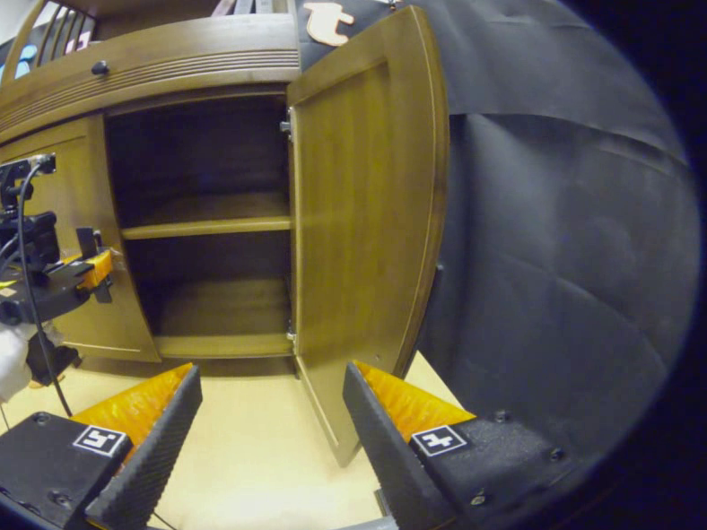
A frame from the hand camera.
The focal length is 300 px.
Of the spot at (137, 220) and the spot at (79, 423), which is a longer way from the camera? spot at (137, 220)
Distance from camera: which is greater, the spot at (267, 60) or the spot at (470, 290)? spot at (470, 290)
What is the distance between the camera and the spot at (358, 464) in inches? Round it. 15
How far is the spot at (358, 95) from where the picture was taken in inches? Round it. 6
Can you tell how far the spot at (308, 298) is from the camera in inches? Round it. 15
